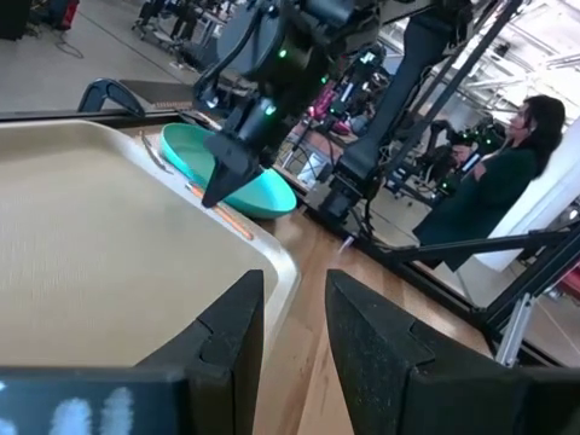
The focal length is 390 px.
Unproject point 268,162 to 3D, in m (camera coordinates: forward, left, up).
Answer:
(0.436, 0.024, 0.061)

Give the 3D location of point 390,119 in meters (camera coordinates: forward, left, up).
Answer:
(0.650, -0.163, 0.160)

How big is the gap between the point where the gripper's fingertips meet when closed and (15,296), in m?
0.248

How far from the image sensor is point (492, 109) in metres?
4.763

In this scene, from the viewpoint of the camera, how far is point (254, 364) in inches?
3.23

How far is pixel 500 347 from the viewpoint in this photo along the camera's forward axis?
72.6 cm

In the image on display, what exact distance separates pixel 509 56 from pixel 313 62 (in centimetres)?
543.2

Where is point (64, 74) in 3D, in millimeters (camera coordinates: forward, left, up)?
(3094, 1859, 1181)

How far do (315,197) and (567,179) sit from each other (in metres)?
4.127

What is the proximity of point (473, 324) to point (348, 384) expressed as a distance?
2.609ft

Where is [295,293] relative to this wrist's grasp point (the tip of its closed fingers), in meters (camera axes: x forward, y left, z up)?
(0.382, -0.003, -0.075)

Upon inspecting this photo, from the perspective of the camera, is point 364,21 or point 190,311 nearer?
point 190,311

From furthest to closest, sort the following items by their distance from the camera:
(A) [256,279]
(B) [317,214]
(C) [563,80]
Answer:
(C) [563,80]
(B) [317,214]
(A) [256,279]

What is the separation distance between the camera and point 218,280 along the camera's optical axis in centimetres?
41.4

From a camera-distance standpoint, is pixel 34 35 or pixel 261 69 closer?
pixel 261 69

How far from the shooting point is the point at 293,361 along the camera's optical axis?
14.93 inches

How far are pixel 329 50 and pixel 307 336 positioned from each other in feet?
0.966

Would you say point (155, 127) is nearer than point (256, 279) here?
No

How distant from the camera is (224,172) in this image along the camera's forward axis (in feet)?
1.437

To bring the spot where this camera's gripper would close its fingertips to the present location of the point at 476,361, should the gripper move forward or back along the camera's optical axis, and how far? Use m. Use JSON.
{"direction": "back", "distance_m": 0.048}

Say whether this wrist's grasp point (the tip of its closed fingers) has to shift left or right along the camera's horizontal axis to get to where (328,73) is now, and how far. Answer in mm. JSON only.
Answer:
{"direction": "right", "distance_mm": 36}

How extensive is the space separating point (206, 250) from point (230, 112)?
163mm

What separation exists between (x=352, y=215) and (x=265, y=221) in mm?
242

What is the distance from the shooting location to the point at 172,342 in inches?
2.54

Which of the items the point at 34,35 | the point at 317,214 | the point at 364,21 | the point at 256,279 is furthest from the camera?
the point at 34,35

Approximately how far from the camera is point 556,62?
4608mm

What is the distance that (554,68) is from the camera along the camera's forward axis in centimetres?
463.8
